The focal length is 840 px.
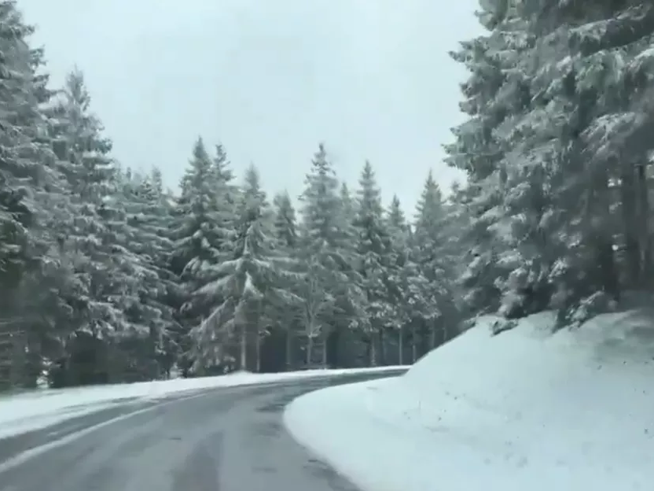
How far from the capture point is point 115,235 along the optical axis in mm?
40907

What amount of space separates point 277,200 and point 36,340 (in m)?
29.8

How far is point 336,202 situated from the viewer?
58.1 metres

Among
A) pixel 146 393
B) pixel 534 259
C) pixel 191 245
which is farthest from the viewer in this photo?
pixel 191 245

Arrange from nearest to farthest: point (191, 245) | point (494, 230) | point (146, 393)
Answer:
point (494, 230)
point (146, 393)
point (191, 245)

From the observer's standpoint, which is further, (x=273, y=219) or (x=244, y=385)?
(x=273, y=219)

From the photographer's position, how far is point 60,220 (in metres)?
34.4

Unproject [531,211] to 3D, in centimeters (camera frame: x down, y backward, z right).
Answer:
(-70, -1707, 422)

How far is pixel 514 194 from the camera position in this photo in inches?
740

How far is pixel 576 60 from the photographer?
13.7 meters

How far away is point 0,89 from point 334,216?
3368cm

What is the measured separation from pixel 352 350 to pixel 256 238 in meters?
20.0

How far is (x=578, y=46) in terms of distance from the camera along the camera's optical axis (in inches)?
543

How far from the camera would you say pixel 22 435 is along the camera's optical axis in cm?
1753

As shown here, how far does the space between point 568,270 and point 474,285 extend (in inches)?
415

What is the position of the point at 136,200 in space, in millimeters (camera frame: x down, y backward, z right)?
(-2618, -48980, -11027)

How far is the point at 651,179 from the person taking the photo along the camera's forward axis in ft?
58.3

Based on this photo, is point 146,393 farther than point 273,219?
No

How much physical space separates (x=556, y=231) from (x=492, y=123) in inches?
364

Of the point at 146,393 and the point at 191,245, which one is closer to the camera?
the point at 146,393

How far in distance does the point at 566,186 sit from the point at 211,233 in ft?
127

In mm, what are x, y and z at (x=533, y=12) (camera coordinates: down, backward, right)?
(-4195, -14965, 3725)

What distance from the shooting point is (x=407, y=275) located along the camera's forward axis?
65478mm
